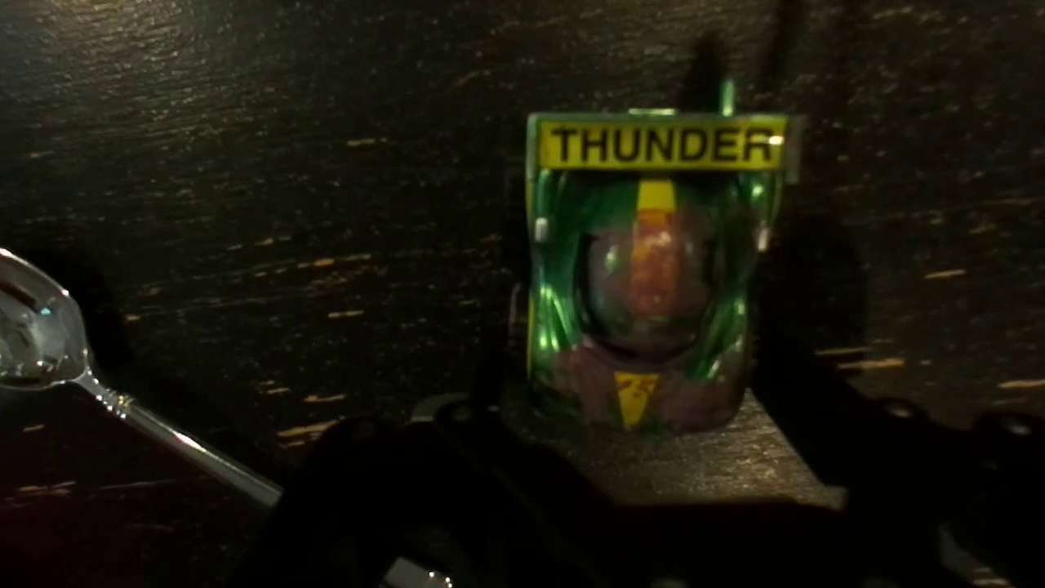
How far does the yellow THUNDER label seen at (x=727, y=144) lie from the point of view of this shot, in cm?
11.7 cm
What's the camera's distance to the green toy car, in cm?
12.1 cm
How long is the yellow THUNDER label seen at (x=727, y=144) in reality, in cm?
4.8 cm
